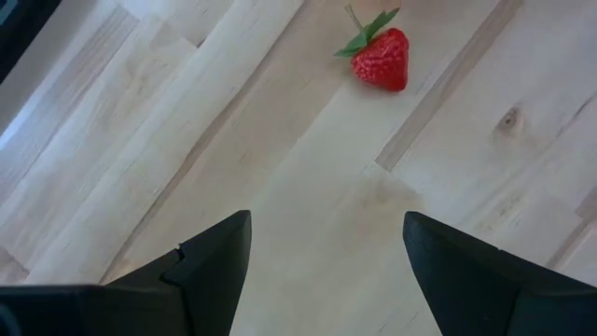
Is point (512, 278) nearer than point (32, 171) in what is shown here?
Yes

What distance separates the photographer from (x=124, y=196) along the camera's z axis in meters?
0.197

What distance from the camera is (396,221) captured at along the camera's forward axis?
0.182 meters

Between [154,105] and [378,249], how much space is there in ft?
0.555

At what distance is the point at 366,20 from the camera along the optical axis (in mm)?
185

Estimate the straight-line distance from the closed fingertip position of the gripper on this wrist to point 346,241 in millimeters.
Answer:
80

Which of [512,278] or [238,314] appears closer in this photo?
[512,278]

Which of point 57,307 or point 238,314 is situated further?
point 238,314

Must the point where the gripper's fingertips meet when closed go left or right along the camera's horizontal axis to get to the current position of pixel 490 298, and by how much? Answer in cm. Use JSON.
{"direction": "right", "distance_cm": 3.1}

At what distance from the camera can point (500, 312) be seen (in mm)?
62

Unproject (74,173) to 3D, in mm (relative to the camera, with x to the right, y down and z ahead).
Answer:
(-152, 1, 200)

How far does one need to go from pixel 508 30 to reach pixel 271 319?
227mm

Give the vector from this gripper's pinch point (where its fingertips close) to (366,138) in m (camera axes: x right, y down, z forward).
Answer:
(0.030, -0.039, 0.075)

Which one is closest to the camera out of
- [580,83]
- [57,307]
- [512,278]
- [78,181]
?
[57,307]

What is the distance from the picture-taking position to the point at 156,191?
19.5cm

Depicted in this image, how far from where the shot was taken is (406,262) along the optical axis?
0.181 meters

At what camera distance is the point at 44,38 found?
203mm

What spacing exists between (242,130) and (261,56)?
0.158 ft

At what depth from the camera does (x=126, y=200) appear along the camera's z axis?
19.7 cm

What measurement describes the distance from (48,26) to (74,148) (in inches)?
3.36

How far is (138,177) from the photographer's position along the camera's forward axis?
0.196 metres

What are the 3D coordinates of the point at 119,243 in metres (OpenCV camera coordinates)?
(-0.119, 0.047, 0.197)

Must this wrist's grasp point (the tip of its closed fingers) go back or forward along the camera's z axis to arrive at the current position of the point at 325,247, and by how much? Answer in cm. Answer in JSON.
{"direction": "forward", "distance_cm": 7.6}

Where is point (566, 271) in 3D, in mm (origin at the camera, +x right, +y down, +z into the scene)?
(154, 58, 174)

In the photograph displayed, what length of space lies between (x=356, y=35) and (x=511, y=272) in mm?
162

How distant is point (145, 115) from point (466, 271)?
0.198m

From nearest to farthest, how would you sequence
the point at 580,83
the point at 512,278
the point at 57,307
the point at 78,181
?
the point at 57,307 < the point at 512,278 < the point at 580,83 < the point at 78,181
